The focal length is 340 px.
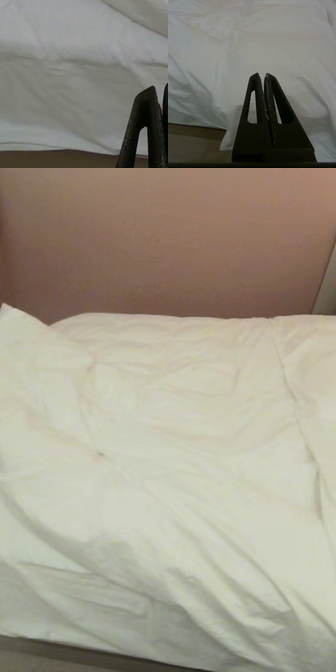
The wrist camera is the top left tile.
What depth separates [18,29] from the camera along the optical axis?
64.1 centimetres

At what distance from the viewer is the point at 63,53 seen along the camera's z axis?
61.0 centimetres

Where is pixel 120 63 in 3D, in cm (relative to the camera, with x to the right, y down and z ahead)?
(6.3, -3.3, 58.2)

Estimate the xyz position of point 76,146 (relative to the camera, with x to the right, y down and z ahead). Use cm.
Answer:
(-1.4, 12.8, 71.1)

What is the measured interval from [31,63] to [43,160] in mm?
449

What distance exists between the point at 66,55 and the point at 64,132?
18.6 cm

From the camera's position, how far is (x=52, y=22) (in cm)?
63.1

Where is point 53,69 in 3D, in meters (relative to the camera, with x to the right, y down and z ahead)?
(-0.051, -0.024, 0.628)

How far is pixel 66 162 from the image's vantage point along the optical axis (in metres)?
0.984

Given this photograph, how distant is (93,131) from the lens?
0.677m

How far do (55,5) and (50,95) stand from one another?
16.4 cm

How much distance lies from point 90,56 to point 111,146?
0.619 feet

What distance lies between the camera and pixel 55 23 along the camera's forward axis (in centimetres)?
62.8

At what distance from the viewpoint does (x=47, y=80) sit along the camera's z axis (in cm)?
64.6

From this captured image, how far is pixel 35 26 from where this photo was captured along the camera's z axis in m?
0.636

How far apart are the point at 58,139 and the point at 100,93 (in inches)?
6.36

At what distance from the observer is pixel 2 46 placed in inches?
25.36
